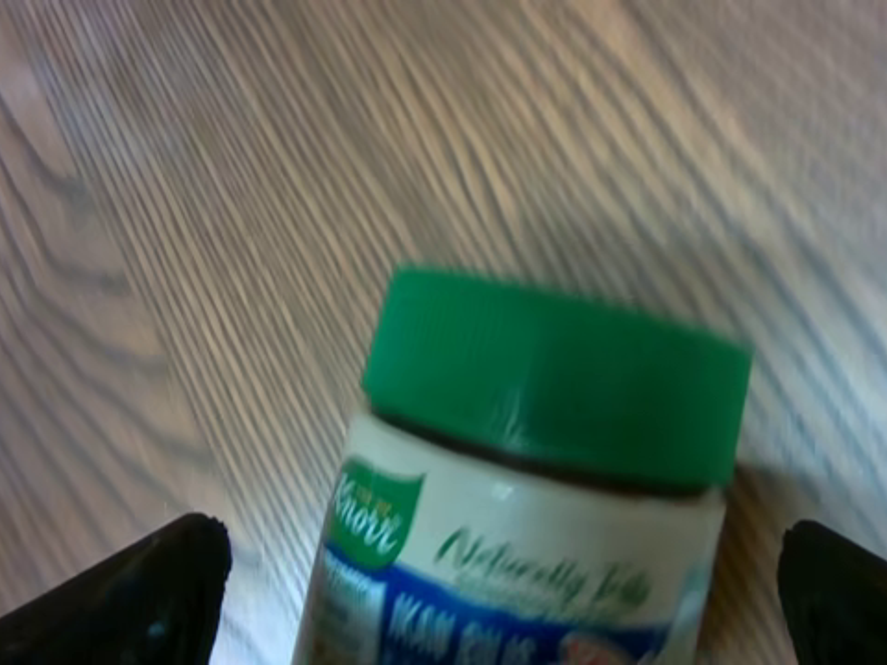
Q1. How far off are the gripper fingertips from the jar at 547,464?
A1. approx. 20 millimetres

